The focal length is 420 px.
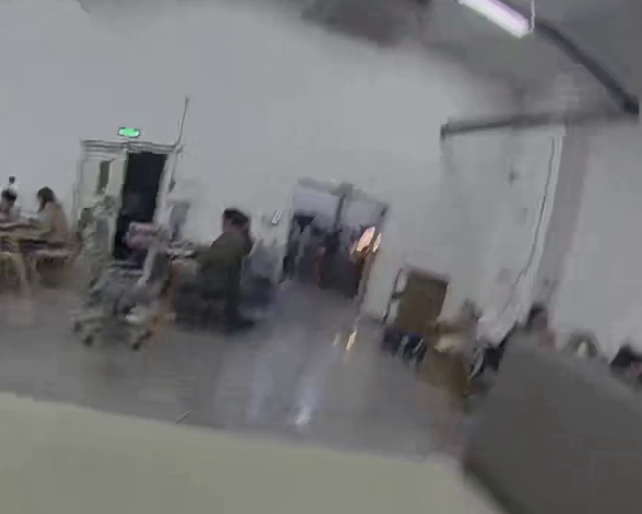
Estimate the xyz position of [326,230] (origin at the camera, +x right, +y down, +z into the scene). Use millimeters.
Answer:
(98, -459, 7517)

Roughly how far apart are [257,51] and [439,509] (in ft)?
23.808

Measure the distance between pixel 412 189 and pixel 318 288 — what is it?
255.7 cm

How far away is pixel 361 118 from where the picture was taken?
24.597 feet

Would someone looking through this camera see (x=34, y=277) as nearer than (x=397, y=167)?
Yes

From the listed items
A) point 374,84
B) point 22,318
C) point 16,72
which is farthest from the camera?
point 374,84

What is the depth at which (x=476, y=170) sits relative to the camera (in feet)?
27.393

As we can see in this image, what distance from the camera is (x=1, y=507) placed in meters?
0.536

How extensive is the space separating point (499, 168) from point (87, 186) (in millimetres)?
7694

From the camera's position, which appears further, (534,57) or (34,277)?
(534,57)

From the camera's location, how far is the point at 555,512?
925 millimetres

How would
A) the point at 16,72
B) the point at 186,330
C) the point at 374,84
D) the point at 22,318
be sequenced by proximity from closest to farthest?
the point at 22,318 → the point at 186,330 → the point at 16,72 → the point at 374,84

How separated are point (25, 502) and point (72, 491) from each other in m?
0.111

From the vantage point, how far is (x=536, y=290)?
7333 millimetres

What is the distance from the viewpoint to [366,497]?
3.288 ft

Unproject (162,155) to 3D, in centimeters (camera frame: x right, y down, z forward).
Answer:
(-241.6, -172.4, 647.8)

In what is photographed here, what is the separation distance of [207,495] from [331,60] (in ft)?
24.866

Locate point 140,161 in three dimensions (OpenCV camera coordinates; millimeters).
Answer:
(-2763, -1637, 6378)

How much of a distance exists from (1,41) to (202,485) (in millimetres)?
7924

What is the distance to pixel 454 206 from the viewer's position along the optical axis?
826.6cm

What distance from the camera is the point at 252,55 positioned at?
680.1 cm

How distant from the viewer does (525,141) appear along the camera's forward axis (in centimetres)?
823.9

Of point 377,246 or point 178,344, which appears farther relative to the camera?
point 377,246
